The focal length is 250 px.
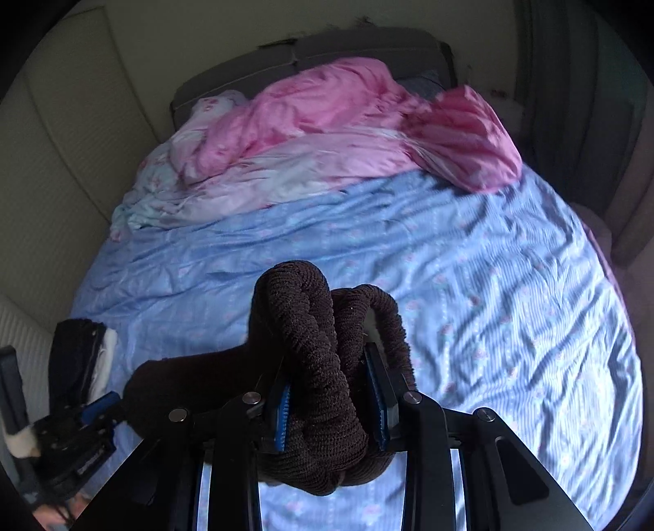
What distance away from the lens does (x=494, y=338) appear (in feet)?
1.016

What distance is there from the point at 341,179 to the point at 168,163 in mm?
750

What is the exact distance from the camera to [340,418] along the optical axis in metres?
0.080

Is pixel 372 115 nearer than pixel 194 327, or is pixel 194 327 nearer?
pixel 194 327

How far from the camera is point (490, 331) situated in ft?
1.039

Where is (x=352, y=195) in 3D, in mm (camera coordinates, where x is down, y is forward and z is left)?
(-184, 517, -46)

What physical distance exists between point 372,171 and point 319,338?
497 millimetres

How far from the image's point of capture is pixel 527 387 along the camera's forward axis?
25.7 cm

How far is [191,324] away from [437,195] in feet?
1.846

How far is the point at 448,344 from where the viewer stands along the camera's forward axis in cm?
32.7

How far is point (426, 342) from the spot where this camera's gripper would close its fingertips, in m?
0.255

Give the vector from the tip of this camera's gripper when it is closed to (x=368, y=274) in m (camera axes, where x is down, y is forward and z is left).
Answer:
(-0.046, 0.279, -0.060)

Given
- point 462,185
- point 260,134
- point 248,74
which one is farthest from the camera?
point 248,74

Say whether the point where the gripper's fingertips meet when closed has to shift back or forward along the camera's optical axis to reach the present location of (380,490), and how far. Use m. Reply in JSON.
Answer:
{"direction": "forward", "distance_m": 0.108}

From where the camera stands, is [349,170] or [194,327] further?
[349,170]

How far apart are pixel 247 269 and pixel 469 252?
0.402 metres

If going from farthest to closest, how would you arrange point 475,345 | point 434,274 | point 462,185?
point 462,185, point 434,274, point 475,345

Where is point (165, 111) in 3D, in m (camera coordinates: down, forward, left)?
(-1.432, 1.409, 1.400)

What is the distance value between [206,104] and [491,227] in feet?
3.552

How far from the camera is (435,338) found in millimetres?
337

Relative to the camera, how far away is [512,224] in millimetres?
405

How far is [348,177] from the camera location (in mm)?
506

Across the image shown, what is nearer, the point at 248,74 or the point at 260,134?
the point at 260,134

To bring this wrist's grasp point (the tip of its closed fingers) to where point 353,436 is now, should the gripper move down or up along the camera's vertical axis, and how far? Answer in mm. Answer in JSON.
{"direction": "down", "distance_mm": 20}

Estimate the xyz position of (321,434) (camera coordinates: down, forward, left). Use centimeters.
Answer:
(5.5, 7.7, 0.3)

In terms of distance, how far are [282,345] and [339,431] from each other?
0.038 m

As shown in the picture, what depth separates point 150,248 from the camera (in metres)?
0.574
